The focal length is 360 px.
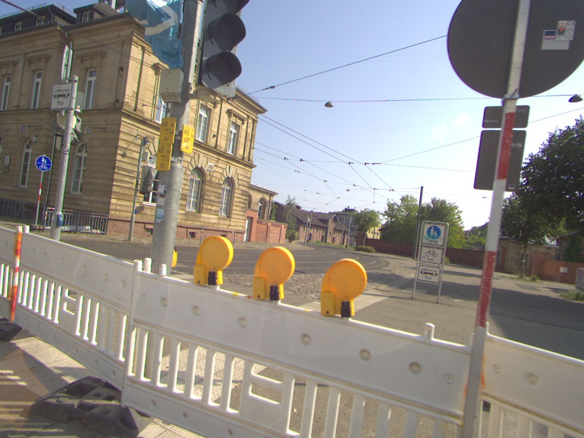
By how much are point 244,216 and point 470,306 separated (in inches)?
778

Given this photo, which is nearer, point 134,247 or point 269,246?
point 134,247

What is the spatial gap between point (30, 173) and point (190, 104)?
71.0 feet

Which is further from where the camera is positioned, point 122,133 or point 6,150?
point 6,150

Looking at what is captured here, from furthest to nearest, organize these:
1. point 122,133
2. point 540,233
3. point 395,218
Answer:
point 395,218 → point 540,233 → point 122,133

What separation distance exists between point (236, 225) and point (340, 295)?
19.0 metres

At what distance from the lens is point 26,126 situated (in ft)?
61.9

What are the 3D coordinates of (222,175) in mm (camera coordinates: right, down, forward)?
(-4891, -2937, 24989)

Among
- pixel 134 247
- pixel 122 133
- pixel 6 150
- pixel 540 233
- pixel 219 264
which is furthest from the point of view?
pixel 540 233

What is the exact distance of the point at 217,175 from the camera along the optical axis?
24.5 metres

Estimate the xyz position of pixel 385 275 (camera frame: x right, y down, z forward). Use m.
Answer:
(4.53, 2.64, 17.67)

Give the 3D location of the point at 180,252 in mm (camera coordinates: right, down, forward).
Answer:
(-929, 265, 2946)

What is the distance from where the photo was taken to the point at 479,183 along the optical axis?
3.95m

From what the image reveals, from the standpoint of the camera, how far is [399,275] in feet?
61.7

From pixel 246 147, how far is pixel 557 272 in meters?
30.6

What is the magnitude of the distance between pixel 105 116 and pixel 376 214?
139 ft

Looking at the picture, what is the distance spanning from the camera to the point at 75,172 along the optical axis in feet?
63.3

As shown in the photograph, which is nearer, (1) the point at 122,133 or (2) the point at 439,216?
(1) the point at 122,133

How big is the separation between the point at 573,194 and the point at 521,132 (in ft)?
59.6

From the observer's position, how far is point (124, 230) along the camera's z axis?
18.0 meters

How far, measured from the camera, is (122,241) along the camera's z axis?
1577cm

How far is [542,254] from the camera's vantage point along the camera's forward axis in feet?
127

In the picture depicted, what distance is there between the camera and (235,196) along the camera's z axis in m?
26.6
